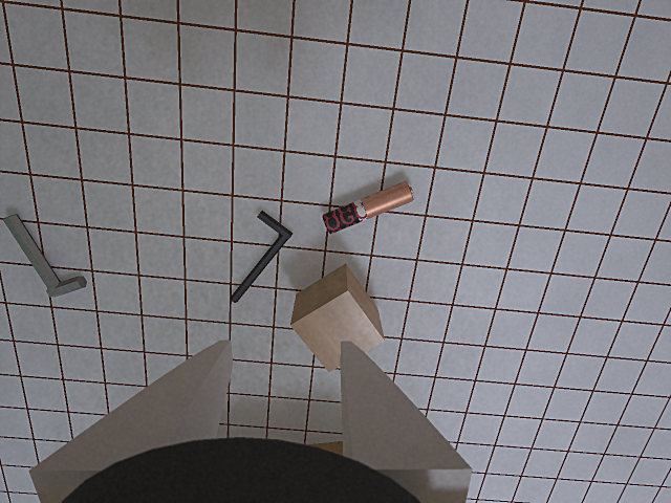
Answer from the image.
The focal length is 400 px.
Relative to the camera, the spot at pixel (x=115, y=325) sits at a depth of 9 inches.
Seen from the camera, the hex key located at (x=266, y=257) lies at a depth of 8 inches.
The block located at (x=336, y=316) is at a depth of 7 inches.
